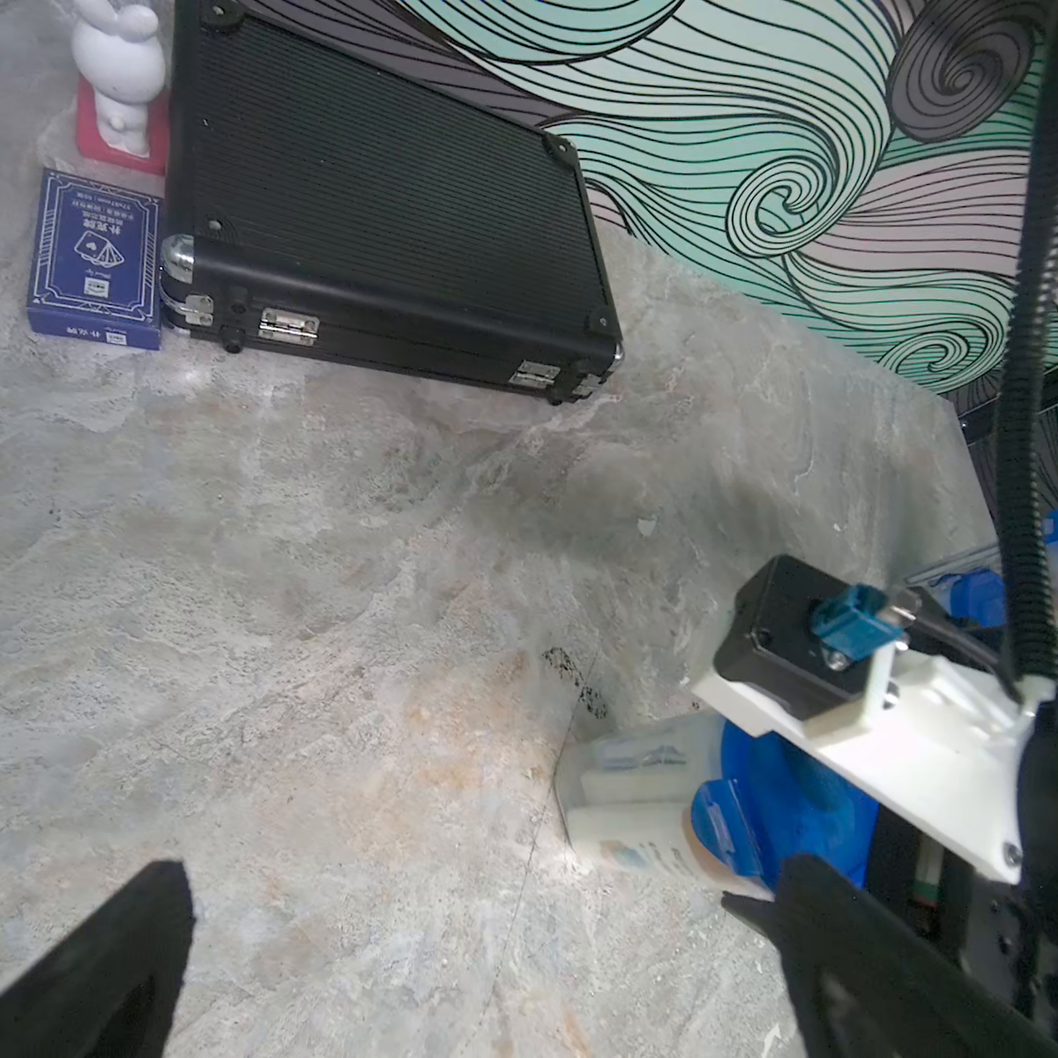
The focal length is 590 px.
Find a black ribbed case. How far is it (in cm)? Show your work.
Position in the image: (378, 222)
Opposite edges: (168, 165), (594, 233)
Size in the image = √((594 - 168)² + (233 - 165)²) = 431 px
Real size ≈ 28.2 cm
Depth = focal length × real size / size in the image = 590 × 28.2 / 431 = 38.6 cm
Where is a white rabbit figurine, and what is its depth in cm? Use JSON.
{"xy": [114, 41], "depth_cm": 30.6}
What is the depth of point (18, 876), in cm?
24.2
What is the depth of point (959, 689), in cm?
16.3
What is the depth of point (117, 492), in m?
0.31
